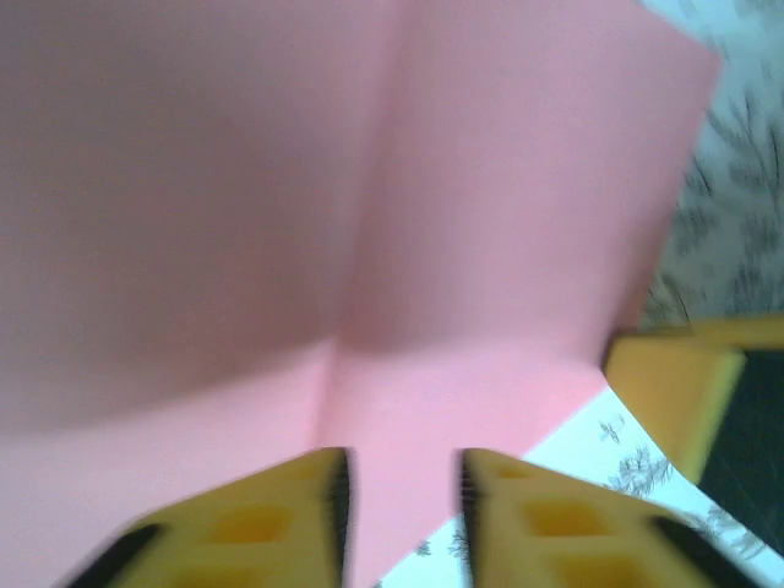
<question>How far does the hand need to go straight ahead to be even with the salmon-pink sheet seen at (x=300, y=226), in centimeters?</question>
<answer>Roughly 3.9 cm ahead of the tips.</answer>
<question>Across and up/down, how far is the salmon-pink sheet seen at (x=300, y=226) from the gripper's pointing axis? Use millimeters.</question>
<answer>Go 24 mm left and 37 mm up.</answer>
